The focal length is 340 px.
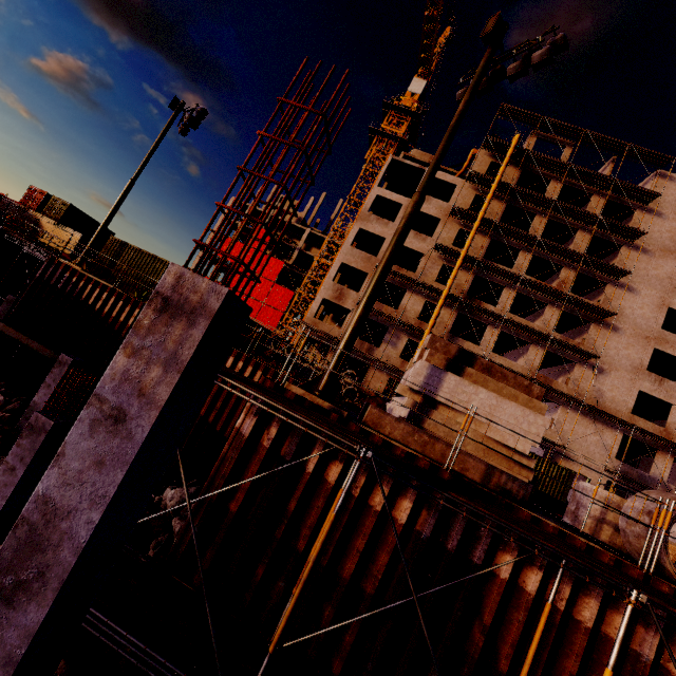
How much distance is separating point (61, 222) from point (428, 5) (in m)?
49.1

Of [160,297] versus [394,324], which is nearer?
[160,297]

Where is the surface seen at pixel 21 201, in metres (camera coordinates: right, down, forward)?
(-32.52, -14.06, 34.75)

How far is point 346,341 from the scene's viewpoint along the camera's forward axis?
7.91 meters

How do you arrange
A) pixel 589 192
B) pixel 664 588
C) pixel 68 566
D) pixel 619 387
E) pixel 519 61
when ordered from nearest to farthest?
1. pixel 68 566
2. pixel 664 588
3. pixel 519 61
4. pixel 619 387
5. pixel 589 192

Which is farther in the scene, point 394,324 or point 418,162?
point 418,162

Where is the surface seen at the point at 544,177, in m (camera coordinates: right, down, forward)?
(20.18, -15.64, 33.03)

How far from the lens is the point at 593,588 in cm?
598

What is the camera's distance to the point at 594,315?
1180 inches

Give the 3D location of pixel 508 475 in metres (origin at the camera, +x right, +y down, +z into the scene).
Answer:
(3.87, 3.13, 7.68)

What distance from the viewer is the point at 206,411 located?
15.3m

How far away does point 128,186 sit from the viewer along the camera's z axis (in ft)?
61.9

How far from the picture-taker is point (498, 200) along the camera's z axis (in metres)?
32.9

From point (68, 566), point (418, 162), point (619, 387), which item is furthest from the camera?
point (418, 162)

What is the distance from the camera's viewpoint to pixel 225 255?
9.66ft

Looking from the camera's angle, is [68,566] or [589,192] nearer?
[68,566]

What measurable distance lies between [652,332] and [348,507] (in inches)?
1398

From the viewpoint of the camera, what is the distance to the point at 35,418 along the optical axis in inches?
317

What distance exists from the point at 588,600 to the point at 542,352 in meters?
27.6

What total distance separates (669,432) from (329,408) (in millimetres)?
34586

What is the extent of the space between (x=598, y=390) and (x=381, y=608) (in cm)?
3113

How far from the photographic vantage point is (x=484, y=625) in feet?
19.6

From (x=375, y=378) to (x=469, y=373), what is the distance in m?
20.2
